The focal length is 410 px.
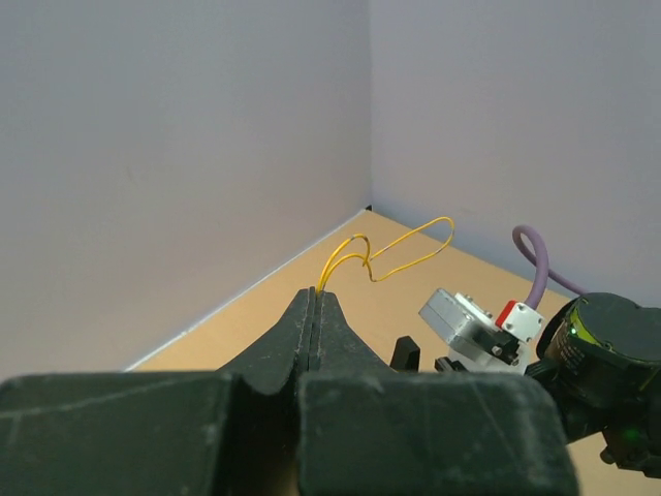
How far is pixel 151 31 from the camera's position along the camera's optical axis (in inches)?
20.35

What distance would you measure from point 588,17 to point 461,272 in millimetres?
471

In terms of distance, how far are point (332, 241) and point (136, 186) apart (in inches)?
18.33

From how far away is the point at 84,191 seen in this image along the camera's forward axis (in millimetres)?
537

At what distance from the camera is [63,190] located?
0.519m

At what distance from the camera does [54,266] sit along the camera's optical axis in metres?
0.550

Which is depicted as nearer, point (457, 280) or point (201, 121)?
point (201, 121)

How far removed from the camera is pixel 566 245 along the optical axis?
740mm

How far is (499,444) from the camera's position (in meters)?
0.030

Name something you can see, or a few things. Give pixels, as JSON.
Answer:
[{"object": "thin yellow wire", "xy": [403, 253]}]

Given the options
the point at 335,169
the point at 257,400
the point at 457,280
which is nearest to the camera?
the point at 257,400

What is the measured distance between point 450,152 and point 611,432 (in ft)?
2.028

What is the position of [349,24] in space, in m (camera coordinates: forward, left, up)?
(0.751, -0.030, 0.429)

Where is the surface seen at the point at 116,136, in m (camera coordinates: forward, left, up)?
(0.538, 0.292, 0.157)

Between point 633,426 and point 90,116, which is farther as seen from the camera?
point 90,116

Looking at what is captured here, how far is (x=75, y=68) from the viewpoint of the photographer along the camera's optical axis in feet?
1.561

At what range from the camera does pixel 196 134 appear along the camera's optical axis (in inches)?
24.47

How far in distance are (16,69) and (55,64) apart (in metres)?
0.039
